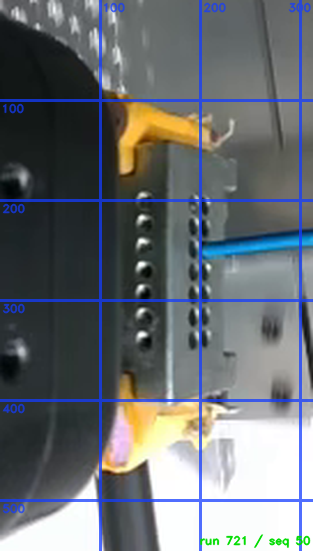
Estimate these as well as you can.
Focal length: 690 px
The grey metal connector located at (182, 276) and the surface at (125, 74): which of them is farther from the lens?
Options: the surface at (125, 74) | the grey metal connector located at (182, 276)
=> the surface at (125, 74)
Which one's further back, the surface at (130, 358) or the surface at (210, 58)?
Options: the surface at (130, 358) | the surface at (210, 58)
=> the surface at (210, 58)
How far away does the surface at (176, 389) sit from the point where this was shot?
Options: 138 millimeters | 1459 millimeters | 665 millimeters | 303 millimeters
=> 138 millimeters
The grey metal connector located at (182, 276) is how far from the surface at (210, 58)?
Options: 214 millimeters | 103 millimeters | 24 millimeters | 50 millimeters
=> 214 millimeters
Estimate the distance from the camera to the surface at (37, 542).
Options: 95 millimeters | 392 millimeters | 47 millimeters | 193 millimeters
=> 392 millimeters
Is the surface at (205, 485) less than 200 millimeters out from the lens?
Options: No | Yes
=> No
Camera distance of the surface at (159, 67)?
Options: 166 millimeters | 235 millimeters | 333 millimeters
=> 333 millimeters
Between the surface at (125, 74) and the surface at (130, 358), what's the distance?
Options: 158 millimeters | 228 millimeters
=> 228 millimeters
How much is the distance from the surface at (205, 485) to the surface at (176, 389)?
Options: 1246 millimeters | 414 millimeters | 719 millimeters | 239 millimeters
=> 239 millimeters
